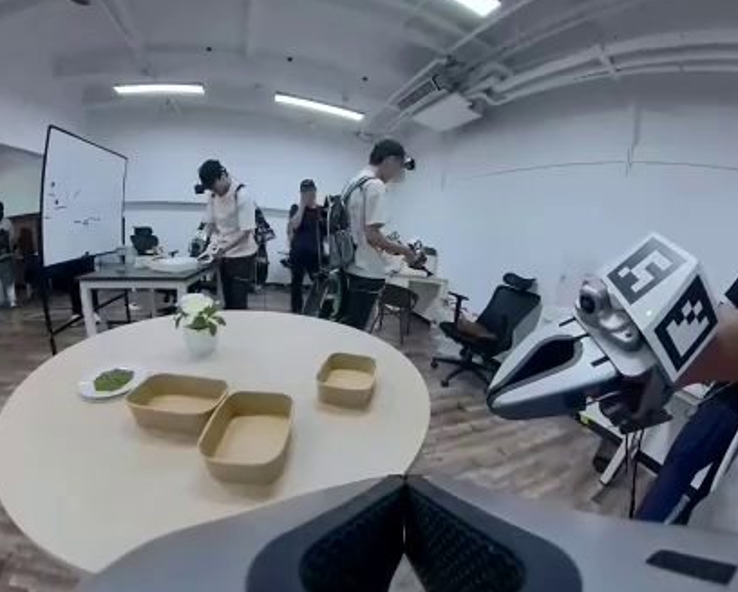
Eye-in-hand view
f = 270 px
Operator: Point to a small potted plant.
Robot: <198, 321>
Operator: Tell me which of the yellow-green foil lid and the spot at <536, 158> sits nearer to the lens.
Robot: not in the image
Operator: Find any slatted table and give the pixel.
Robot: not in the image
Operator: At which pixel can you see any containers, and how far away, in meters?
Robot: <250, 437>, 0.4 metres
